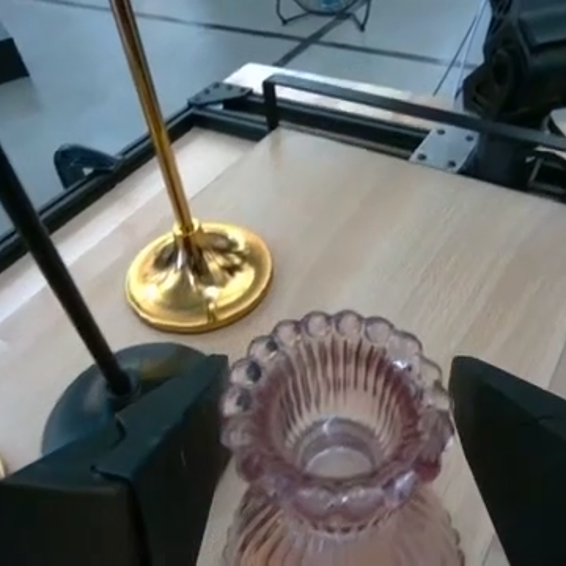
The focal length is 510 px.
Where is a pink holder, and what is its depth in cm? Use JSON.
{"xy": [335, 425], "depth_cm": 10.7}
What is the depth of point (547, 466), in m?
0.07
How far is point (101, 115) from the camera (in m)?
2.46
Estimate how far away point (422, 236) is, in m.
0.24
